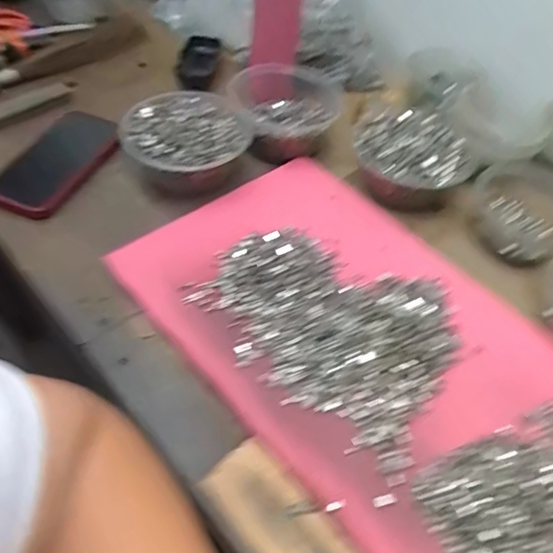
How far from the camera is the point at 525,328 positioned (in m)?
0.483

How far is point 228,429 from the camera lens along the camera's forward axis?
40.3 centimetres

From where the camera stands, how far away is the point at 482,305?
49.2cm

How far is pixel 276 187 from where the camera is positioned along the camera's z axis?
0.567 meters

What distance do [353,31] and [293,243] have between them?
0.411 m

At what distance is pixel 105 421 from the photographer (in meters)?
0.320

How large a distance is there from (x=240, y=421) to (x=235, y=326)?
82 millimetres

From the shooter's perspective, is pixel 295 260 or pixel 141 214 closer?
pixel 295 260

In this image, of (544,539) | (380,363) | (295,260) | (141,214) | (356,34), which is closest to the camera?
(544,539)

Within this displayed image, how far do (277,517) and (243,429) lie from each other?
0.228 feet

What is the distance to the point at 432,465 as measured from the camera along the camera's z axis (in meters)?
0.387

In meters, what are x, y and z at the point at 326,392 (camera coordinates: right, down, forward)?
(0.041, 0.095, 0.417)

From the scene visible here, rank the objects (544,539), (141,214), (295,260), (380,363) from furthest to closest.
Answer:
(141,214) → (295,260) → (380,363) → (544,539)

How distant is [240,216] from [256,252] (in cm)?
7.8

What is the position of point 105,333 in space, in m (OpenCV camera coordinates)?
(-0.152, 0.051, 0.449)

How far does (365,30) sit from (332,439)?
0.615m

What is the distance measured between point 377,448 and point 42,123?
0.525 meters

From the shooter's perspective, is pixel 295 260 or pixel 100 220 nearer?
pixel 295 260

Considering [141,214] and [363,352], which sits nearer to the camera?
[363,352]

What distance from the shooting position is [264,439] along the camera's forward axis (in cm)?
40.2

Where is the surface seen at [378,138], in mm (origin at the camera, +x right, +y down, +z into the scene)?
(115, -156, 574)

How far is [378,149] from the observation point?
0.561 meters

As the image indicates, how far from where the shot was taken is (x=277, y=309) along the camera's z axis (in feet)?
1.512
